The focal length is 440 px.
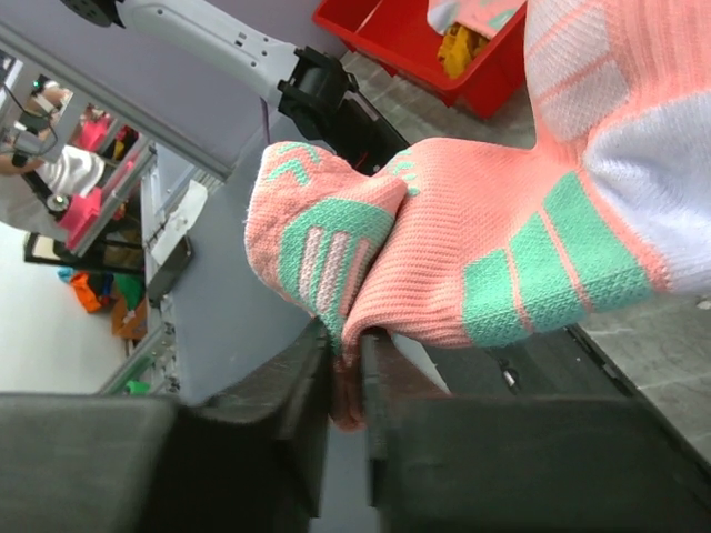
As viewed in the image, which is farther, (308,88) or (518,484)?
(308,88)

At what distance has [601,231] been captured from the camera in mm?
131

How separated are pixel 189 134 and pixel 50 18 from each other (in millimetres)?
252

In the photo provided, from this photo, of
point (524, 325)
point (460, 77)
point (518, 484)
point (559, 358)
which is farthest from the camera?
point (460, 77)

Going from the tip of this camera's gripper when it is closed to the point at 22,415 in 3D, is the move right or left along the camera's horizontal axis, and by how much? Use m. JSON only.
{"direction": "left", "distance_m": 0.021}

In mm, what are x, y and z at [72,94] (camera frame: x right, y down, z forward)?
(-513, -298, 760)

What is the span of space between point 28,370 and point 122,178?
1.44 metres

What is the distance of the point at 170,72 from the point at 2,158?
13.40 inches

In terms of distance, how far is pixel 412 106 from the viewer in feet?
1.96

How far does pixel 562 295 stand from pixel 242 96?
81.9 cm

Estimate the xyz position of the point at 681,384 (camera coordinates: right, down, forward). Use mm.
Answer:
(219, 83, 297)

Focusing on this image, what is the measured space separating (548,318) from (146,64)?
31.52 inches

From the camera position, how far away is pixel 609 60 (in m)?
0.14

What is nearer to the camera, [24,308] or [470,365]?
[470,365]

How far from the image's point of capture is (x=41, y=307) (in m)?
2.36

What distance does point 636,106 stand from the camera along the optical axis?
0.441ft

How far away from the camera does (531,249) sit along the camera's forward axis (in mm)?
139

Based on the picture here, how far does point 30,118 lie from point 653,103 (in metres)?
0.95

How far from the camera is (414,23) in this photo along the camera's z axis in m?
0.67

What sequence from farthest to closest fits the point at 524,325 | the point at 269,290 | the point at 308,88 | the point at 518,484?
the point at 269,290, the point at 308,88, the point at 524,325, the point at 518,484

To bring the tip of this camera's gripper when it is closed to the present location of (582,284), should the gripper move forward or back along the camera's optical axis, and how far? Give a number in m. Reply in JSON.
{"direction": "back", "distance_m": 0.025}

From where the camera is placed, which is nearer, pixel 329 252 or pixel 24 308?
pixel 329 252

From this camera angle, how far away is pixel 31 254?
1.56 metres

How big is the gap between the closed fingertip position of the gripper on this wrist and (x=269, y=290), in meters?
0.50

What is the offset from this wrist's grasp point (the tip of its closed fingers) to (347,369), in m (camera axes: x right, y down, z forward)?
(0.000, 0.014, -0.017)

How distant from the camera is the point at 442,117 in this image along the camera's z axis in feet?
1.81

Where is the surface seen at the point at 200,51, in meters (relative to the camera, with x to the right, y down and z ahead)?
(-0.189, -0.245, 0.499)
